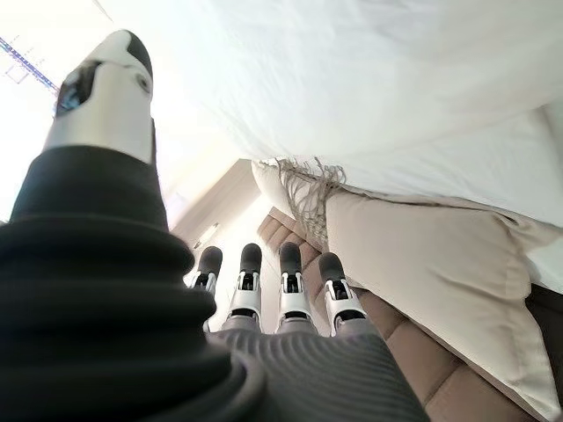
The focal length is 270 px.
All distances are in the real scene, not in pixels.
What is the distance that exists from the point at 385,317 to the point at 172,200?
9.633 ft

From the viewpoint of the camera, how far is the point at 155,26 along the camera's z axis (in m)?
0.635

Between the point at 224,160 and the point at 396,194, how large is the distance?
114.61 inches

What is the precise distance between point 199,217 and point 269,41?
9.610ft

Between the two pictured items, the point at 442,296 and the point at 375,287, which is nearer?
the point at 442,296

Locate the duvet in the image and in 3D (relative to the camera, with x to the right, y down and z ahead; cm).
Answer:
(352, 69), at (14.6, -20.6, 46.2)

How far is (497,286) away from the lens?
52.7 centimetres

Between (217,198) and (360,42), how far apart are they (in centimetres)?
297.2

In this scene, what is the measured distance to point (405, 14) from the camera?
1.104 ft

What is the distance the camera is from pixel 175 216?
11.144 ft

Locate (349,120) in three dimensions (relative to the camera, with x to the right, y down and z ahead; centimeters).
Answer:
(17.6, -15.3, 56.9)

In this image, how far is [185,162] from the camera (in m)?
3.306

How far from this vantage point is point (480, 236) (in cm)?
51.0

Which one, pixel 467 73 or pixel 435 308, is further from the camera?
pixel 435 308

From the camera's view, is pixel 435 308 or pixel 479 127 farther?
pixel 435 308

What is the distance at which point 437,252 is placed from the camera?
0.574 m

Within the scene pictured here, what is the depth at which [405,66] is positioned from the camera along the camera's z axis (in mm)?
389

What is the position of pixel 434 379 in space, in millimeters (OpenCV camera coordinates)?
(415, 454, 688)
